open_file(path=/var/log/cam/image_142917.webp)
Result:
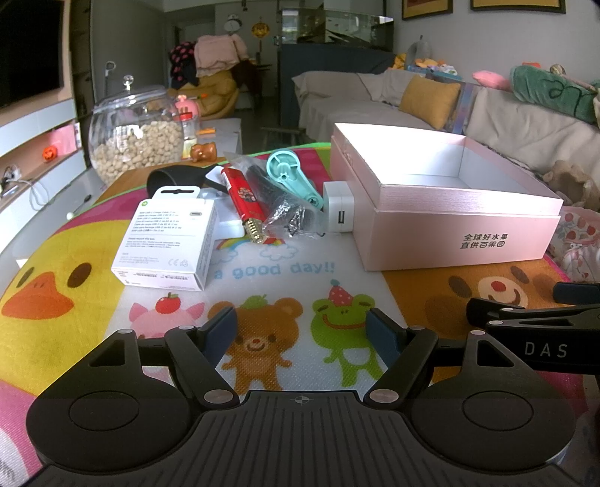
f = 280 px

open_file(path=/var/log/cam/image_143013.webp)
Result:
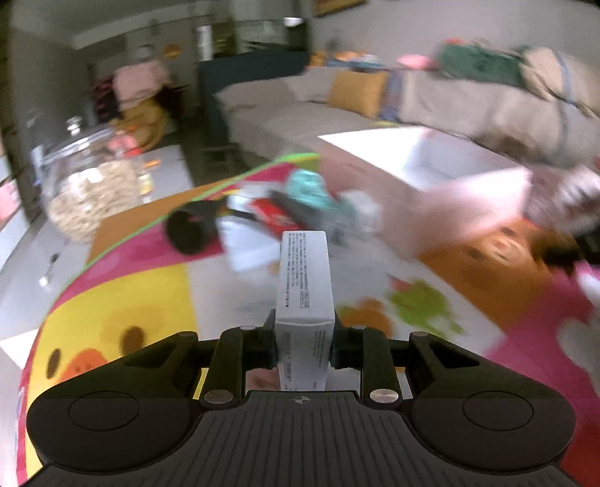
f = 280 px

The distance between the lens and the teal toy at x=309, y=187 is 26.3 centimeters.
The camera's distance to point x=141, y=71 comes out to 180.5 centimeters.
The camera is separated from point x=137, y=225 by 34.2 centimeters.
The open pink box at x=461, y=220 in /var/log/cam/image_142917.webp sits 17.8 centimeters from the camera.
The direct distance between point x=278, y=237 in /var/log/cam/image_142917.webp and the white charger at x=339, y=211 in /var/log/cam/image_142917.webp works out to 5.5 centimeters.
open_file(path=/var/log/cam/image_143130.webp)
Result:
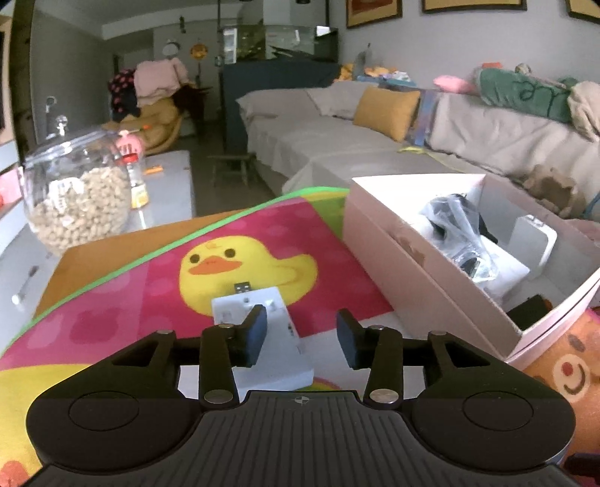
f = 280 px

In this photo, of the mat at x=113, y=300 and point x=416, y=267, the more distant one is the mat at x=113, y=300.
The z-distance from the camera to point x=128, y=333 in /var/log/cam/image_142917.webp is 8.3 centimeters.
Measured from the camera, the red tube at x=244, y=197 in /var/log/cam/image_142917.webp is 23.0 centimeters away.
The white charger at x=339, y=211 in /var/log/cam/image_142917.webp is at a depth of 23.0 centimeters.
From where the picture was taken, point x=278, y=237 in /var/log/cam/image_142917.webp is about 22.1 centimeters away.
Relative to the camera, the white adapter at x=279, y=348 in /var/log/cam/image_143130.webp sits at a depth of 14.9 centimeters.
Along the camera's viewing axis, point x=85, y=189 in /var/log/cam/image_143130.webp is 43.5 centimeters out.
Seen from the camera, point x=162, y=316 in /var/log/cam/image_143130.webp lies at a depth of 19.0 centimeters.
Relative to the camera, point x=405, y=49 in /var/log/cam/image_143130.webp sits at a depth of 133.5 centimeters.
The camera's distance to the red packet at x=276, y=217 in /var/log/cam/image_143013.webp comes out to 24.9 centimeters.
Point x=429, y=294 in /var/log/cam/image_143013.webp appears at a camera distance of 20.4 centimeters.
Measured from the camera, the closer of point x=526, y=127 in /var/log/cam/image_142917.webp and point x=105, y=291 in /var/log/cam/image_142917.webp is point x=105, y=291 in /var/log/cam/image_142917.webp.
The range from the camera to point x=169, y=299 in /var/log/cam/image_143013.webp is 21.2 centimeters.
